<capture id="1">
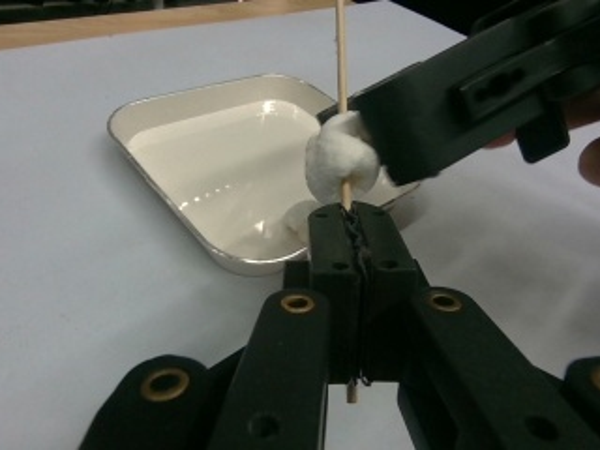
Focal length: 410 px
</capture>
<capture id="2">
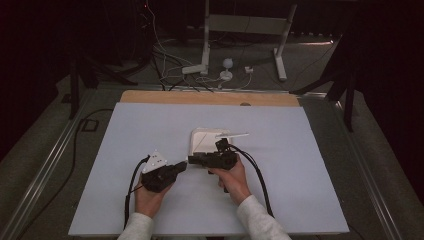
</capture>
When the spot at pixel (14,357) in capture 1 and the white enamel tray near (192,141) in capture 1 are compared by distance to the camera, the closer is the spot at pixel (14,357) in capture 1.
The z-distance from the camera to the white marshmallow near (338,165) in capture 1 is 115 millimeters.
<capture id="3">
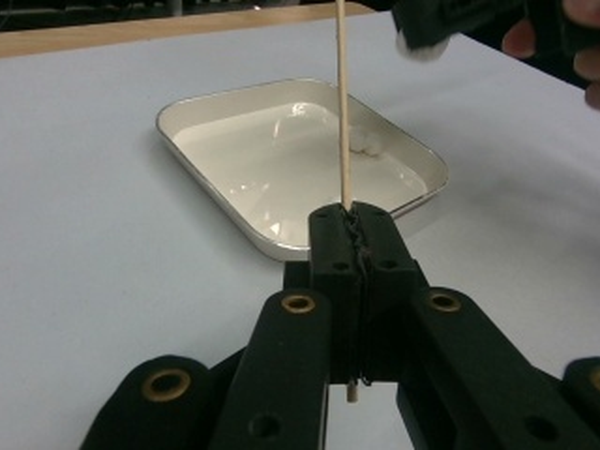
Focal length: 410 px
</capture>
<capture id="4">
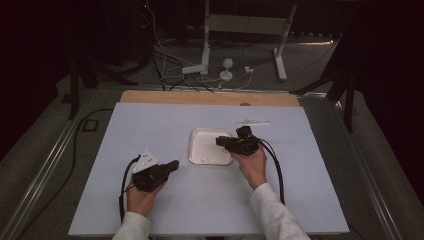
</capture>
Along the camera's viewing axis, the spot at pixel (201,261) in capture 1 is 199 millimeters out.
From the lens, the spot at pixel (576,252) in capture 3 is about 256 millimeters away.
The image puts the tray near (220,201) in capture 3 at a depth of 216 millimeters.
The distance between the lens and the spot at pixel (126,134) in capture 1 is 248 millimeters.
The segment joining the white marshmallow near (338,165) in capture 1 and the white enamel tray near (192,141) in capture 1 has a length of 172 millimeters.
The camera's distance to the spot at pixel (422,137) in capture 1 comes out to 93 millimeters.
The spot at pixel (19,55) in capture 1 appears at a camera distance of 310 millimeters.
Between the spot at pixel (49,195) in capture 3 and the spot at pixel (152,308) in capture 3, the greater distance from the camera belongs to the spot at pixel (49,195) in capture 3.
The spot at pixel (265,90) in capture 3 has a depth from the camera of 310 millimeters.
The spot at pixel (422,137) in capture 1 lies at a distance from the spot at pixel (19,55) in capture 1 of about 342 millimeters.
